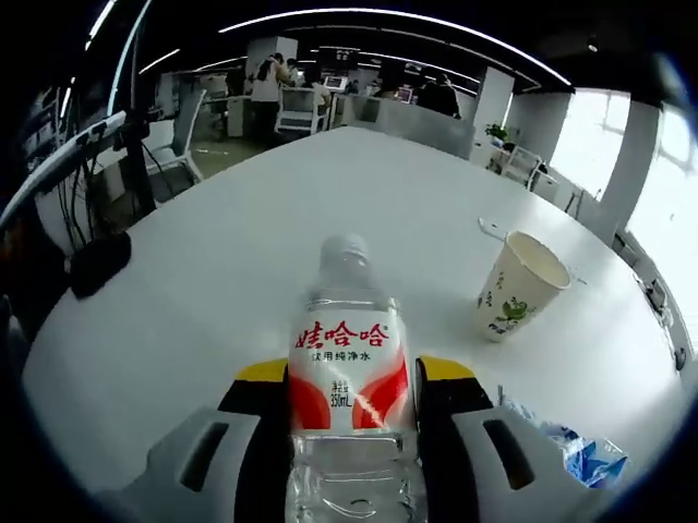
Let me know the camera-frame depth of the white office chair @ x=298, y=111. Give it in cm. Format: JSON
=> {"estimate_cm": 213.7}
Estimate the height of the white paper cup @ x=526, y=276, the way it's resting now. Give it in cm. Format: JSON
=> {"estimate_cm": 8.1}
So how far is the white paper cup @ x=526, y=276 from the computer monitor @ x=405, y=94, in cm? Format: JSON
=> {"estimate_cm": 330.6}
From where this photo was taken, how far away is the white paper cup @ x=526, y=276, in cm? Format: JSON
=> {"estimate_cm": 12.6}
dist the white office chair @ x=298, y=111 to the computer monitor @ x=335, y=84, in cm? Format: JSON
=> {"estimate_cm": 110.2}
